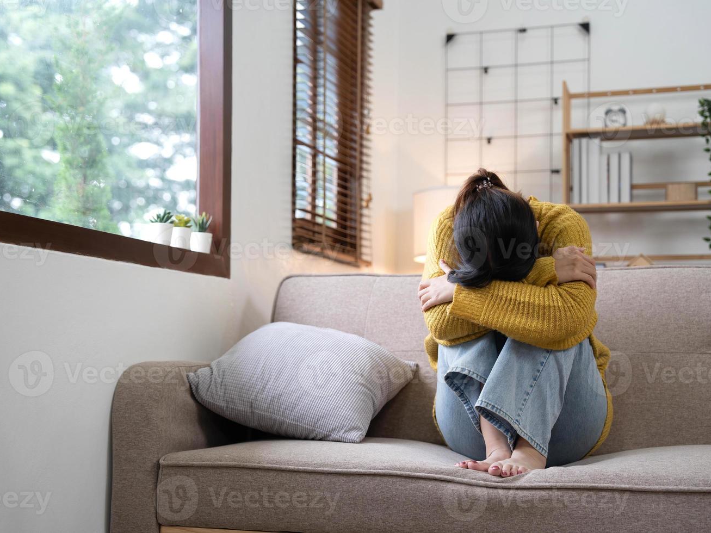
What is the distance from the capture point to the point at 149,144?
2037 mm

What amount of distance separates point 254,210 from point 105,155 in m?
0.60

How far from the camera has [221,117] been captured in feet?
7.09

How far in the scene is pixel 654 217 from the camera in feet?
11.7

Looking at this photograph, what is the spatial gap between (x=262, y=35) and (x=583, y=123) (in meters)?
1.90

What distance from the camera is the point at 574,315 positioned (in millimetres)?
1410

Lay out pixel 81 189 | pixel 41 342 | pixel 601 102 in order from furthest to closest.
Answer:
pixel 601 102, pixel 81 189, pixel 41 342

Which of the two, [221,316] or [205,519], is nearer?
[205,519]

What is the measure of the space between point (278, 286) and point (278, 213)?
1.25 ft

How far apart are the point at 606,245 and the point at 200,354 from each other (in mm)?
2305

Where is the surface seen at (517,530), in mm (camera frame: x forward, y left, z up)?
(1268, -279, -456)

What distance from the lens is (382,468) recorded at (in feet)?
4.52

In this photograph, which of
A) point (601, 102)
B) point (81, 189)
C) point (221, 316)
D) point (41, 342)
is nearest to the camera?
point (41, 342)

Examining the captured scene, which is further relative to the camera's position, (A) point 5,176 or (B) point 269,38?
(B) point 269,38

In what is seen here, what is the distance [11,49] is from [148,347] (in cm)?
72

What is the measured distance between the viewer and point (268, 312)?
8.16 feet

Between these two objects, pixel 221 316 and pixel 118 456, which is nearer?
pixel 118 456

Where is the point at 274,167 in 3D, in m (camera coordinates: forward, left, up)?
(2.51, 0.27, 0.34)

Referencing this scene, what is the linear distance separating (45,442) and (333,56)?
2179mm

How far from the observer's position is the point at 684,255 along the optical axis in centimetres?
347

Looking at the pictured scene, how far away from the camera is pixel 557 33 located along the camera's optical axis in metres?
3.74

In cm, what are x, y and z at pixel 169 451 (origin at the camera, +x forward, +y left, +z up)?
(155, 39, -39)

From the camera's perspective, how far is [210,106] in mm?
2175
